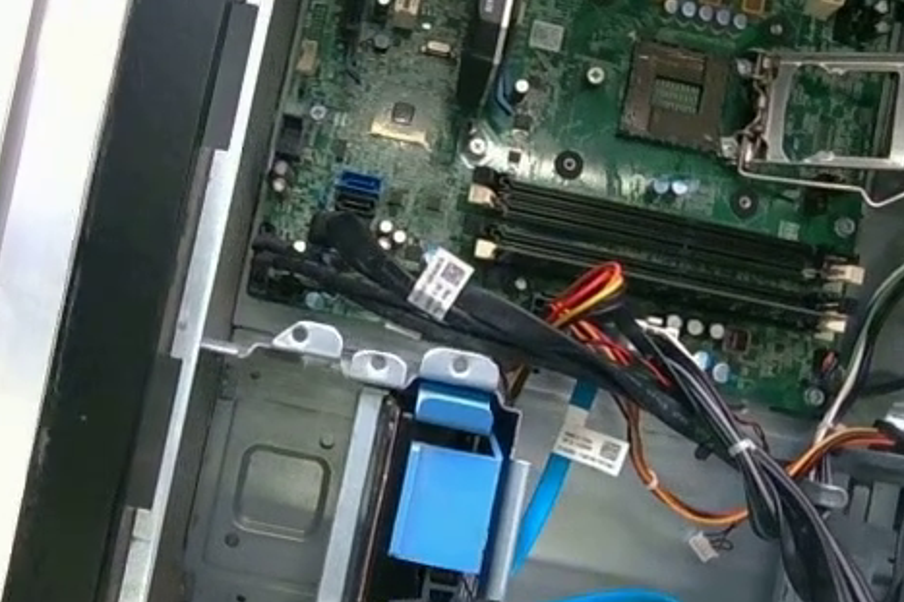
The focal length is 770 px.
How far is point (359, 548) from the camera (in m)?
0.17
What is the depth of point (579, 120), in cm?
31.6
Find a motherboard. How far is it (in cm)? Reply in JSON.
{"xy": [527, 90], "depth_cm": 31.5}
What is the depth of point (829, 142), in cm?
31.7
